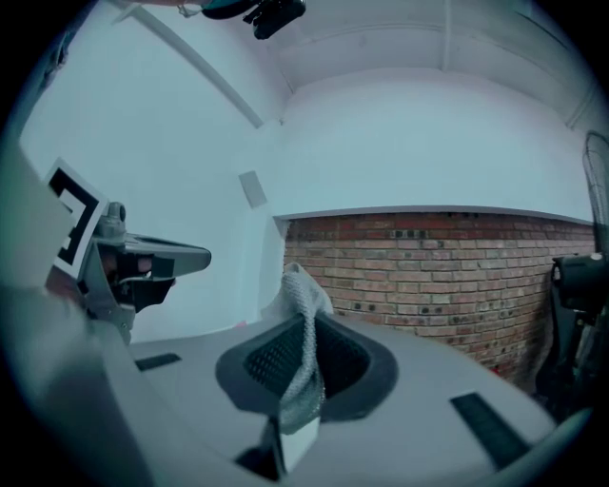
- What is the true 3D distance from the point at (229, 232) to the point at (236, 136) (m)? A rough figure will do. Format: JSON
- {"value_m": 0.64}
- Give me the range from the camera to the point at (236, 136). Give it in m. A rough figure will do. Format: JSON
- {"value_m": 0.75}
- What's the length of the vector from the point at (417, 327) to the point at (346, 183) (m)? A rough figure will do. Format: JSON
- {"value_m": 0.86}
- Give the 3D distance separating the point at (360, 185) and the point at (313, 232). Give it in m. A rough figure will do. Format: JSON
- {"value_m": 0.40}
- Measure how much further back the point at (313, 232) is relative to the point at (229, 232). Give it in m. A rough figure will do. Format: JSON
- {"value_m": 0.16}
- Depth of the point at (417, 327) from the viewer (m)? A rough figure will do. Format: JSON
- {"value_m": 0.58}
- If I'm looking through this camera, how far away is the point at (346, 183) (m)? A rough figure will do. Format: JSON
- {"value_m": 0.73}
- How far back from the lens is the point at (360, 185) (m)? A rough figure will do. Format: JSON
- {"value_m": 0.70}
